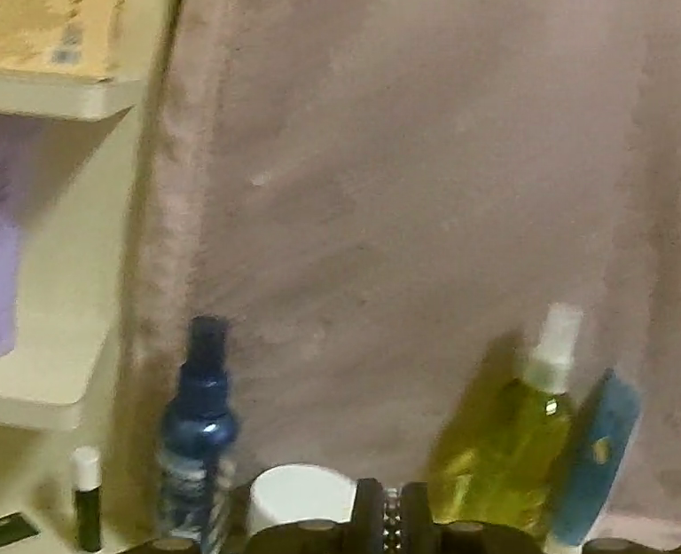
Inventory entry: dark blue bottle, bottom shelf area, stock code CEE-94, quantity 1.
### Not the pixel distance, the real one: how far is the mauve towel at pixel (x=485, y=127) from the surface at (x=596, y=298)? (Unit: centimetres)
approx. 12.2 cm

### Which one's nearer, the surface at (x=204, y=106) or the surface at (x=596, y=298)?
the surface at (x=204, y=106)

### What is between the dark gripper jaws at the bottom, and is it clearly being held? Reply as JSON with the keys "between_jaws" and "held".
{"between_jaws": "a column of small, shiny, silvery bead-like shapes", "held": "unclear"}

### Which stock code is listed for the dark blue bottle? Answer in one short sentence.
The stock code listed for the dark blue bottle is CEE-94.

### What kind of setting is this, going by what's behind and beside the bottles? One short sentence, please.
The bottles stand in front of a mauve-brown cloth, next to a cream-coloured shelf unit.

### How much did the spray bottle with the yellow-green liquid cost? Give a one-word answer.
Unknown

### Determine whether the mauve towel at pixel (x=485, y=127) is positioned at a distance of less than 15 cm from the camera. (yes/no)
no

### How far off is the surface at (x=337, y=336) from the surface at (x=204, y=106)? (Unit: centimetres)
approx. 13.3 cm

